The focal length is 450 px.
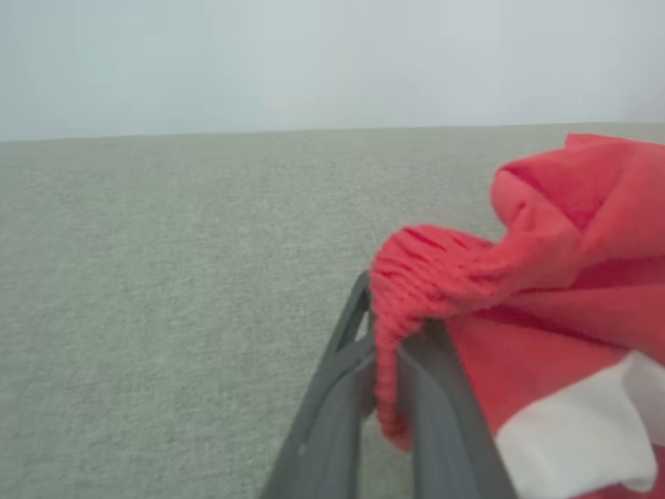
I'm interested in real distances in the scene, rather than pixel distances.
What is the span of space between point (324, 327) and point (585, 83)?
572 millimetres

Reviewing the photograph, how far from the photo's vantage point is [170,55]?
1.633ft

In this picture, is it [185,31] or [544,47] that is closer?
[185,31]

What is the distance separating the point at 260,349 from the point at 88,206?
0.16 meters

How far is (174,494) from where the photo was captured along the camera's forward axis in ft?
0.48

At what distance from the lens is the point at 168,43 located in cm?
49.2

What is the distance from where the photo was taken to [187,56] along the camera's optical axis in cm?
50.0

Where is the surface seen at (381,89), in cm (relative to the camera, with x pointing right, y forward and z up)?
(6.0, 54.6, 19.3)

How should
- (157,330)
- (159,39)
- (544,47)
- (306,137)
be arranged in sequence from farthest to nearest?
1. (544,47)
2. (159,39)
3. (306,137)
4. (157,330)

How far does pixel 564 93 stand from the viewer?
580 mm

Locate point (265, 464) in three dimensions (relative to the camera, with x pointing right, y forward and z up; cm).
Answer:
(-2.3, 15.1, -7.3)

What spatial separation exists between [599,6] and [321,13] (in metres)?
0.34

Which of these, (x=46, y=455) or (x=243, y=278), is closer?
(x=46, y=455)

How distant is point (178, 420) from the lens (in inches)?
6.45

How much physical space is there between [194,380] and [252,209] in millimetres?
119

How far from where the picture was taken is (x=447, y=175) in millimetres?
307

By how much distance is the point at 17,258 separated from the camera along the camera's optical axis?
0.24m

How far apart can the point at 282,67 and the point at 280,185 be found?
280mm

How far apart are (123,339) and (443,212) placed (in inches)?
7.03

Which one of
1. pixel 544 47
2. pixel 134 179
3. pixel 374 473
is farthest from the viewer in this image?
pixel 544 47

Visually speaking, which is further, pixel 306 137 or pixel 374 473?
pixel 306 137

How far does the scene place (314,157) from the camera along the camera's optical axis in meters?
0.33

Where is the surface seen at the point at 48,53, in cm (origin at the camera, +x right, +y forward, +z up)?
(-28.4, 48.2, 19.7)
